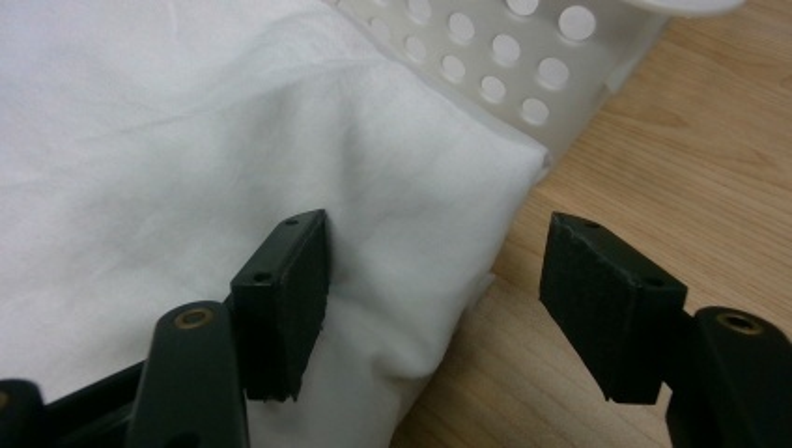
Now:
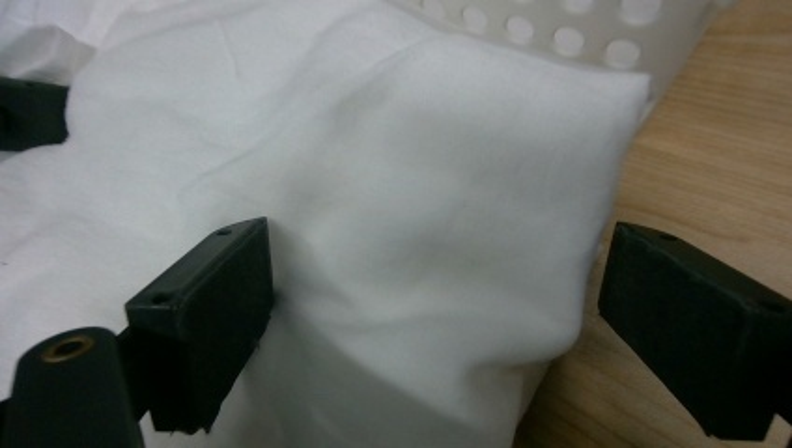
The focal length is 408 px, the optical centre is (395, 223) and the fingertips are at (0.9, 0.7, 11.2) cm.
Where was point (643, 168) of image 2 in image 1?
[539, 215]
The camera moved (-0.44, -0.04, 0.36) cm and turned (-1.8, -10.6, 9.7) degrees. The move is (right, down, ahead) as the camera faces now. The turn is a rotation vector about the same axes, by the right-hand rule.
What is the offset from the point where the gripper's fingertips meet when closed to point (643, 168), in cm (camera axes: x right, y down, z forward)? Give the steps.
Match in image 1: (539, 215)
Lens distortion: small, but the shift is too small to rely on once the turn is undone
Depth by eye: about 13.5 cm
Right of the camera = (x - centre x) * depth / focal length = (643 - 395) * 13.5 / 408 = 8.2 cm
Down from the camera = (y - centre y) * depth / focal length = (168 - 223) * 13.5 / 408 = -1.8 cm
Offset = (right, down, depth) - fingertips = (8.2, -1.8, 13.5) - (0.9, 0.7, 11.2) = (7.3, -2.5, 2.3) cm
Between the fingers? no
